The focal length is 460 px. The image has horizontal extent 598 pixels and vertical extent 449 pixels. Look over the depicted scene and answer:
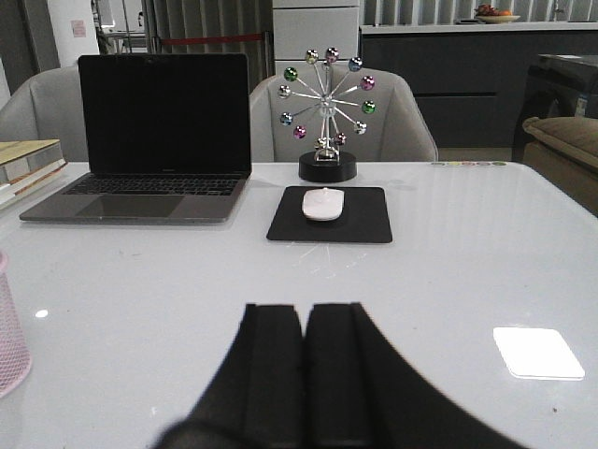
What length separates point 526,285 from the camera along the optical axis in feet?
1.576

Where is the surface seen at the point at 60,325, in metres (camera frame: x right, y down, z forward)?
(-0.222, 0.105, 0.438)

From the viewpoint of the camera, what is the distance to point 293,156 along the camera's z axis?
1.056 m

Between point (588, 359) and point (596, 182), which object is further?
point (596, 182)

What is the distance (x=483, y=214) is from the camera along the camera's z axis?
2.137 ft

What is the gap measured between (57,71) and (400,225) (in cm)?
101.0

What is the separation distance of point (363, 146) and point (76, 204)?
58.9cm

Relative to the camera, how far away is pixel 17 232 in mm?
633

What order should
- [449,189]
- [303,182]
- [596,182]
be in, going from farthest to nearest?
[596,182]
[303,182]
[449,189]

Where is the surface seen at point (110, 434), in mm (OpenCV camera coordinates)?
(-128, 153, 322)

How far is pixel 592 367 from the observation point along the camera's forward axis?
14.51 inches

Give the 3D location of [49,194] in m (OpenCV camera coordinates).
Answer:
(-0.409, -0.033, 0.772)

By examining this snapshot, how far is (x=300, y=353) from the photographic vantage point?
0.097 metres

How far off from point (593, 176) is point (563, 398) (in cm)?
106.7

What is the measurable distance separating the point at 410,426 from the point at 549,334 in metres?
0.400

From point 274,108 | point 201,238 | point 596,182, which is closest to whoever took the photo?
point 201,238

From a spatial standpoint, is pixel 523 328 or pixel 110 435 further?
pixel 523 328

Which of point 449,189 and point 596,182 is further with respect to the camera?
point 596,182

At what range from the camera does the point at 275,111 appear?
40.52 inches

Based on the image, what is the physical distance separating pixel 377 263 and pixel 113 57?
57.9 cm

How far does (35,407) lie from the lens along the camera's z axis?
0.346 metres

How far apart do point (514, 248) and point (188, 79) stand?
573mm

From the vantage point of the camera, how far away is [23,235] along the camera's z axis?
0.626 meters
